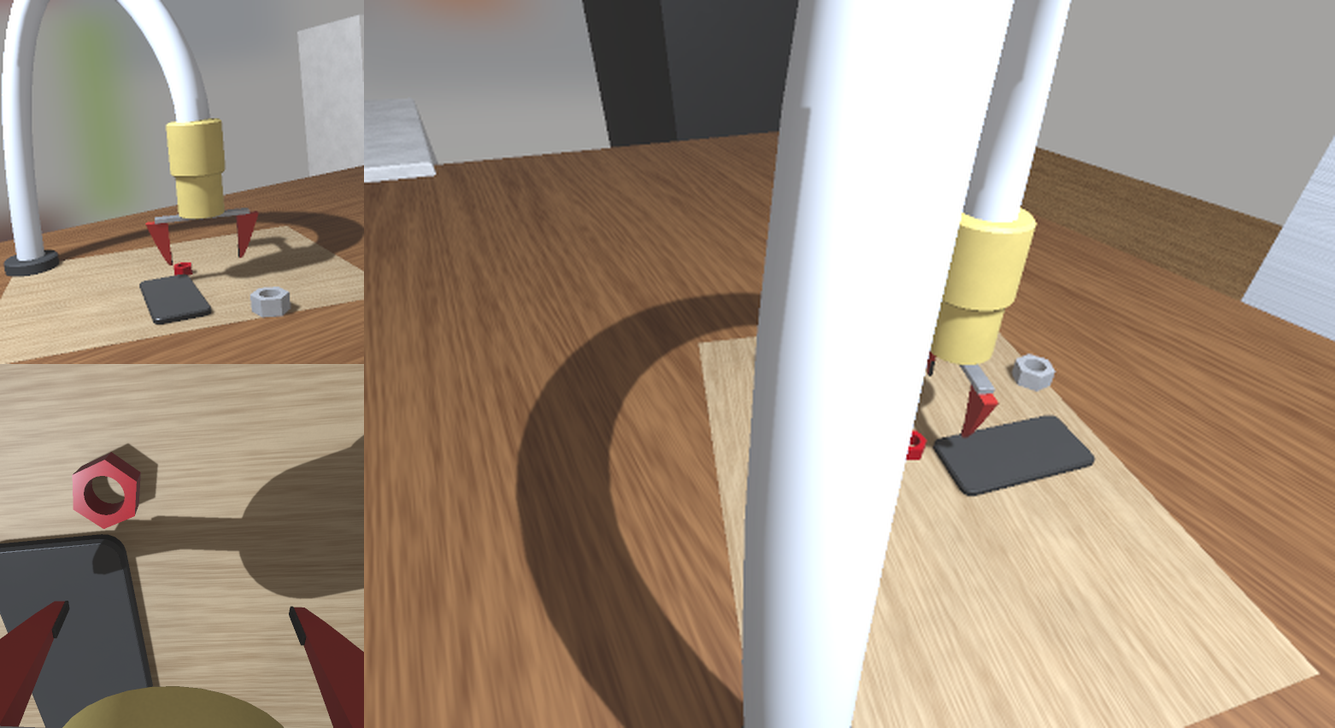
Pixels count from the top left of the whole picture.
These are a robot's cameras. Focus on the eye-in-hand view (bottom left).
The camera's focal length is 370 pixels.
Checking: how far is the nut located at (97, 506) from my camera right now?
15.7 centimetres.
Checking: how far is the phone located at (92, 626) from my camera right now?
18.5 centimetres.
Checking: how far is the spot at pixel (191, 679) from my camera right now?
21.1 centimetres.
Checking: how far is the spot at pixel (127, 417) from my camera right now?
14.7 centimetres.
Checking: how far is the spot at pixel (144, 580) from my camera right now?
18.2 centimetres.
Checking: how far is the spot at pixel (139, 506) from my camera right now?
16.4 centimetres.
